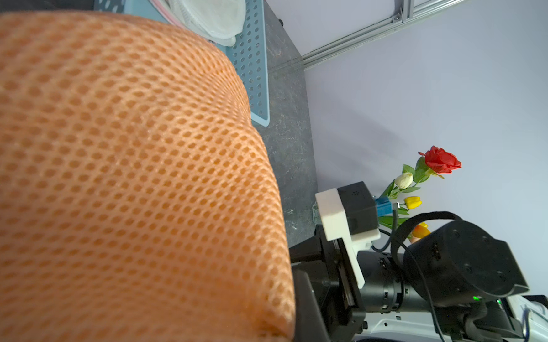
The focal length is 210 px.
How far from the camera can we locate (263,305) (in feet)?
0.199

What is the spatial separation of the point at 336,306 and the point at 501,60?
0.826 m

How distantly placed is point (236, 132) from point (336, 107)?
79.8cm

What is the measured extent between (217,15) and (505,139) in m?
0.788

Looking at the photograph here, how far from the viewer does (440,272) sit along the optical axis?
0.533ft

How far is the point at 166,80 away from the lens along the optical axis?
6.3 centimetres

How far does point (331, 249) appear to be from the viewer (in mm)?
209

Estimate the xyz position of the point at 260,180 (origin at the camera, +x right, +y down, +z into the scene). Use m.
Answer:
(-0.004, 0.003, 0.072)

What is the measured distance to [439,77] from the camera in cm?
64.3

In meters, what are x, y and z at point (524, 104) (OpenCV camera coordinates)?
(0.692, -0.173, 0.545)

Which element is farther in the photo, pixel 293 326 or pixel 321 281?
pixel 321 281

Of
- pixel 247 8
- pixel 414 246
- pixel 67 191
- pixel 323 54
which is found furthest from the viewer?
pixel 323 54

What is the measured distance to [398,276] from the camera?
0.666ft

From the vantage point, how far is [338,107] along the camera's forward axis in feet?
2.599

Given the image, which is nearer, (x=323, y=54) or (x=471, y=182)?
(x=471, y=182)

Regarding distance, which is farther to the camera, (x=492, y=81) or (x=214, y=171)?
(x=492, y=81)

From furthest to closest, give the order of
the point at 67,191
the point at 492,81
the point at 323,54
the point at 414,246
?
the point at 323,54 → the point at 492,81 → the point at 414,246 → the point at 67,191

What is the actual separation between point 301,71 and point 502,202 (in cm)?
73.3

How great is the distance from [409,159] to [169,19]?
71.7 cm

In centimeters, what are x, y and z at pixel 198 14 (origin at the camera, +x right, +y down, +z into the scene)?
(-10.7, -20.8, 30.0)

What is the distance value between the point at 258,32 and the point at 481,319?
0.456 metres

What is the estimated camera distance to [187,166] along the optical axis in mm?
64

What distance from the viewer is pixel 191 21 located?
0.969 ft
